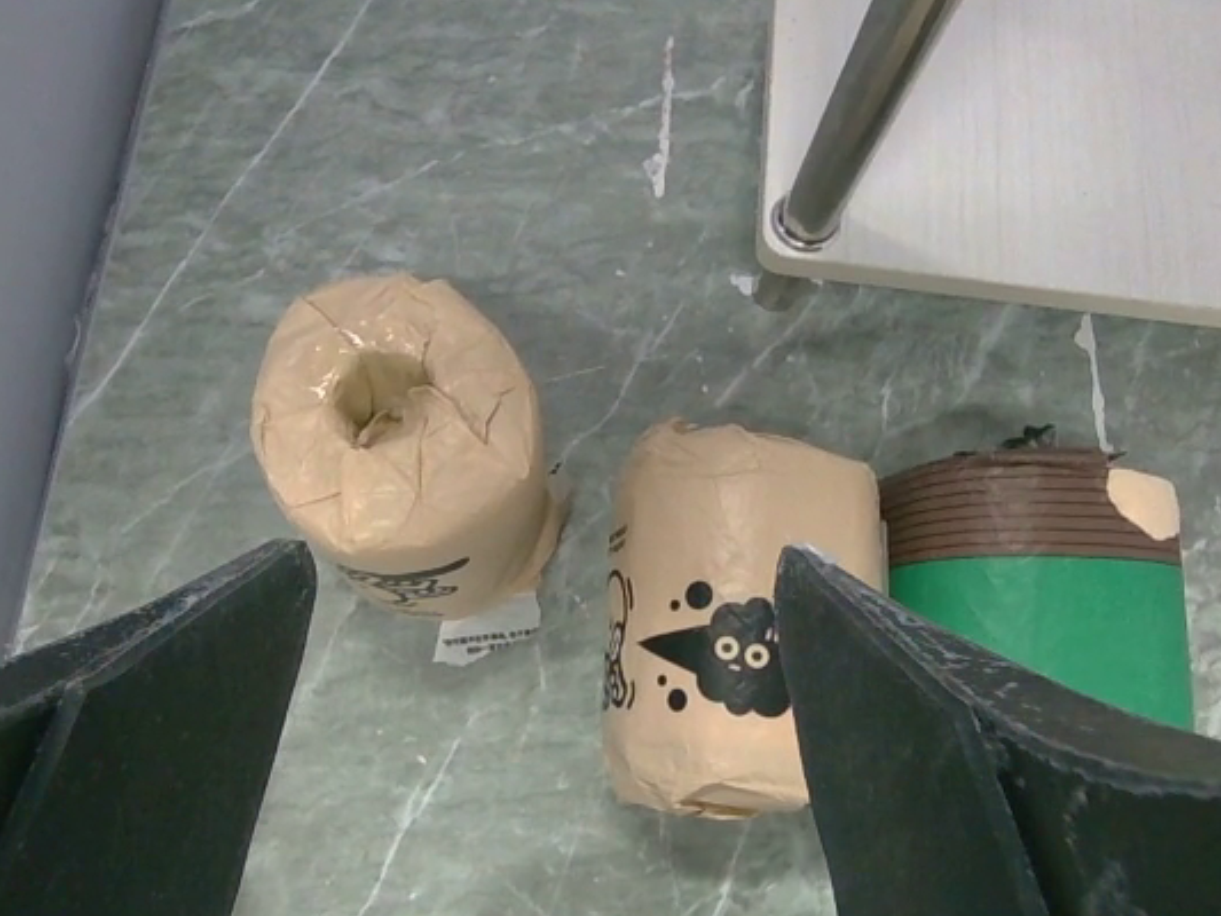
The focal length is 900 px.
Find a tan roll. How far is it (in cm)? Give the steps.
Pixel: (709, 498)
Edges: (711, 817), (763, 435)
Size in pixels = √((763 − 711)² + (817 − 435)²) = 386 px
Actual size ≈ 13.6 cm
Depth = focal length × actual size ÷ size in pixels = 900 × 13.6 ÷ 386 = 31.7 cm
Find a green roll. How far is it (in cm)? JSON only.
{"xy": [1041, 553], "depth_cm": 31.7}
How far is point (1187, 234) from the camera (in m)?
0.402
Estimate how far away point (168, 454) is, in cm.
42.2
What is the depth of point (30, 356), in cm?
42.3
